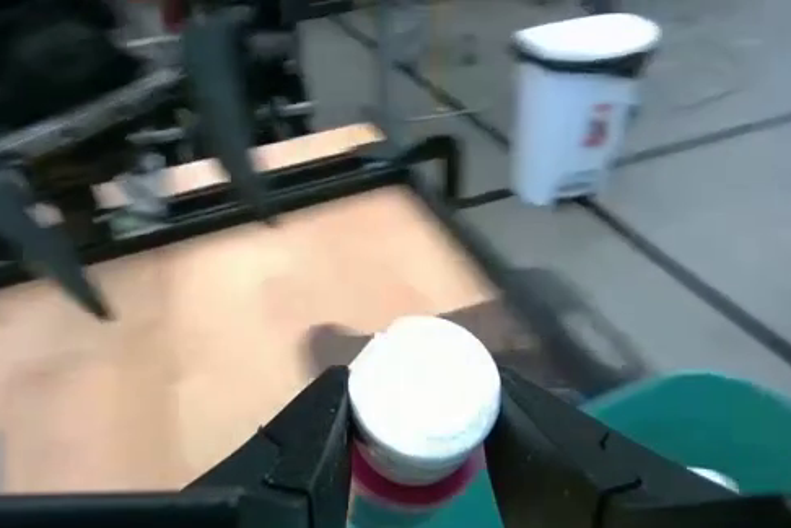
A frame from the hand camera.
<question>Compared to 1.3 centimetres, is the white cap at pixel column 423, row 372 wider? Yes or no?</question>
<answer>yes</answer>
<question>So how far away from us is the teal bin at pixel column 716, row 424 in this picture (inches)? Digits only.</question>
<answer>10.6</answer>
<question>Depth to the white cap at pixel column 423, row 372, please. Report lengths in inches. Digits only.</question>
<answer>3.5</answer>
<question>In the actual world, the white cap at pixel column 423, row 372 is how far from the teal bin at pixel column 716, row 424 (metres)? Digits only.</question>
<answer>0.257</answer>
